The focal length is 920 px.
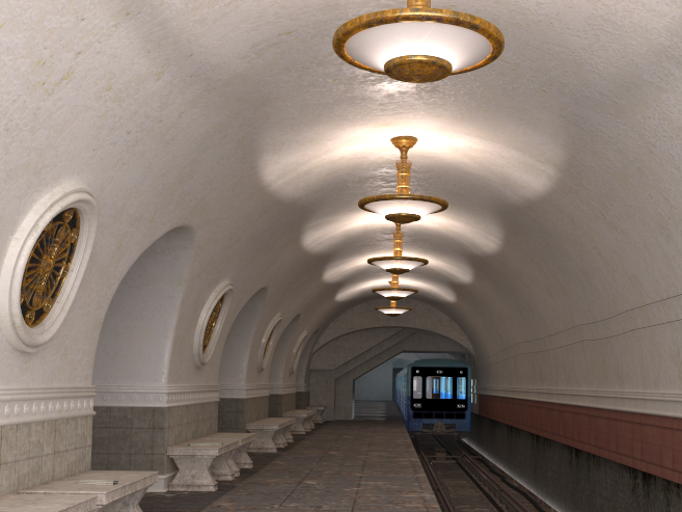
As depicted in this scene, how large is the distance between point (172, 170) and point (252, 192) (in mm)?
2452

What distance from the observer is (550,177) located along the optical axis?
394 inches

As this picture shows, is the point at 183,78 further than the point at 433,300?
No

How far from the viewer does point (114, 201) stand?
737 centimetres

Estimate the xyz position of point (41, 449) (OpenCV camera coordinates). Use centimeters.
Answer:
(-222, 143, 691)

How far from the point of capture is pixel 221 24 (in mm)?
6299

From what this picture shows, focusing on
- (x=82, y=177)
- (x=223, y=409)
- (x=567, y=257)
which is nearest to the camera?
(x=82, y=177)

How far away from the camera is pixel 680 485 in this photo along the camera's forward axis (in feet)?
30.9

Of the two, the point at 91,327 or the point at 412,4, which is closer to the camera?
the point at 412,4

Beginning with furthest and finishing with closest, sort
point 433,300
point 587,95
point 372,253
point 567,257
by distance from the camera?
1. point 433,300
2. point 372,253
3. point 567,257
4. point 587,95

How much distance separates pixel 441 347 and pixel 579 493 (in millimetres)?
17195

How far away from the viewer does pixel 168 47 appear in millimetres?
6166

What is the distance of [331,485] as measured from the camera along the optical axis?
37.3 feet

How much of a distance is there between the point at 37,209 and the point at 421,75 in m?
2.64

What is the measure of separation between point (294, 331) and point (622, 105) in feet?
51.9

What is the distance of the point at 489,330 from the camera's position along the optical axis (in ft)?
76.5

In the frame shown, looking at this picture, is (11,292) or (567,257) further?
(567,257)

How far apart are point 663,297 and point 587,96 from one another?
2.79 metres

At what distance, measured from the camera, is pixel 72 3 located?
5022 millimetres

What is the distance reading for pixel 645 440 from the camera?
34.2 ft

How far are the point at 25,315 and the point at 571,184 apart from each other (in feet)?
18.7

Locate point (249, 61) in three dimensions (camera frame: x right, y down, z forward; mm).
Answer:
(-683, -1459, 7105)

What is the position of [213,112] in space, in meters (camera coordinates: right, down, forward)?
(-1.03, -1.16, 7.64)
